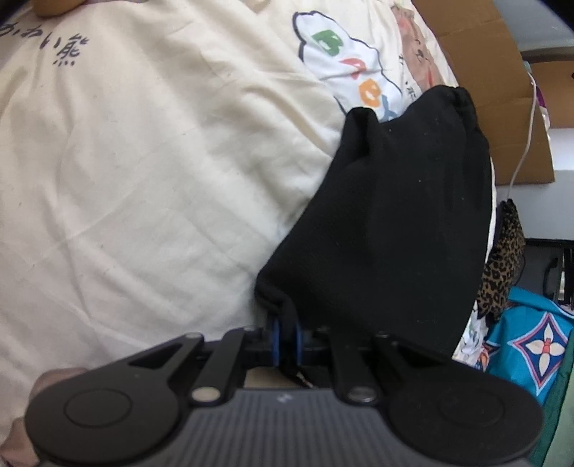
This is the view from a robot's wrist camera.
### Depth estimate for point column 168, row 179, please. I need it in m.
0.130 m.

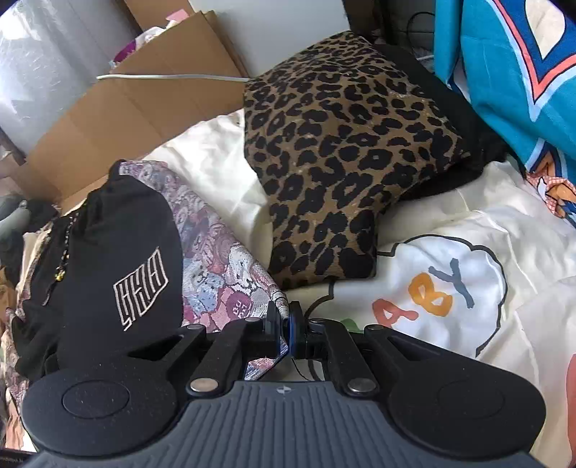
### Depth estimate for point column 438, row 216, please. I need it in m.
0.206 m.

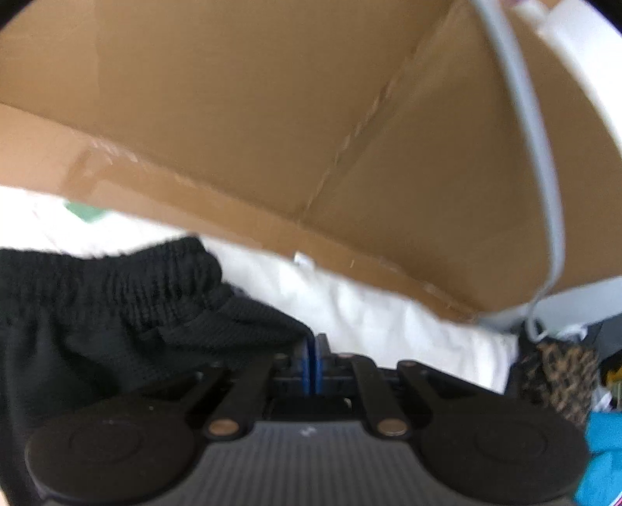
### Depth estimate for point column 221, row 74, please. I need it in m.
0.138 m.

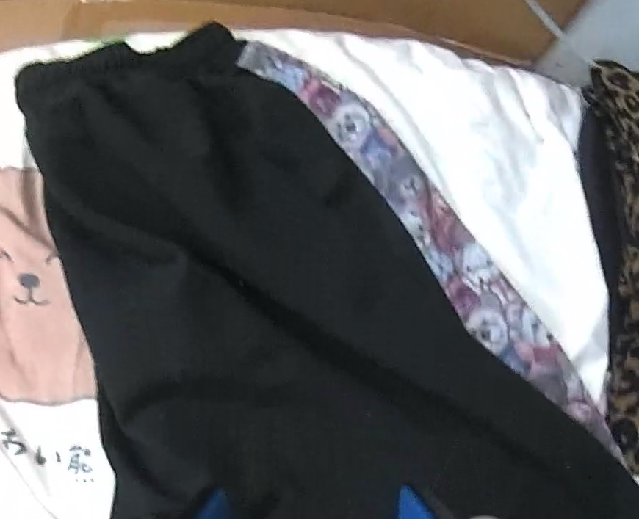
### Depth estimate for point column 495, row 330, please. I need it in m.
0.365 m.

